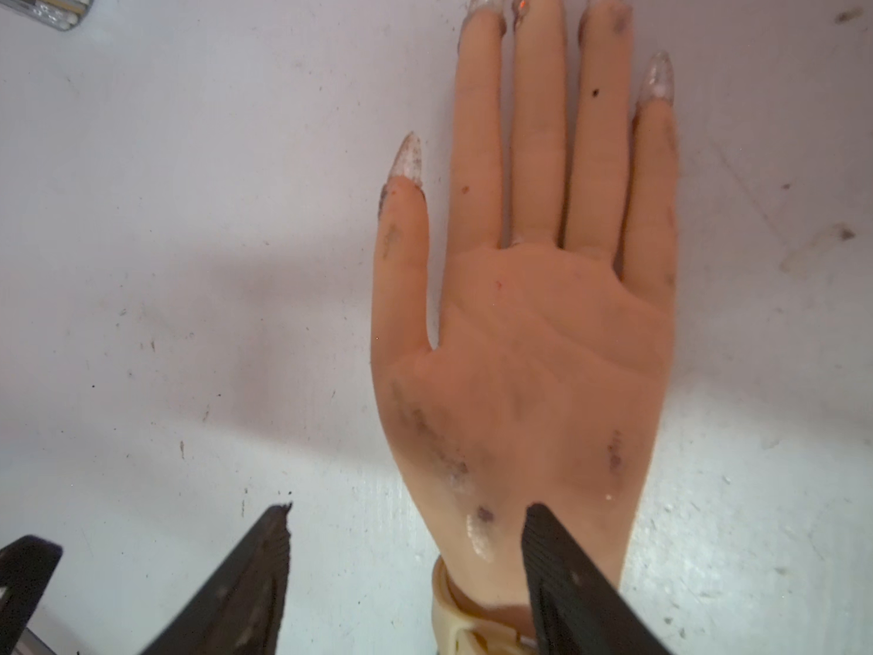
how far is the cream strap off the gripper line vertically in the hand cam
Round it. down: 5 centimetres
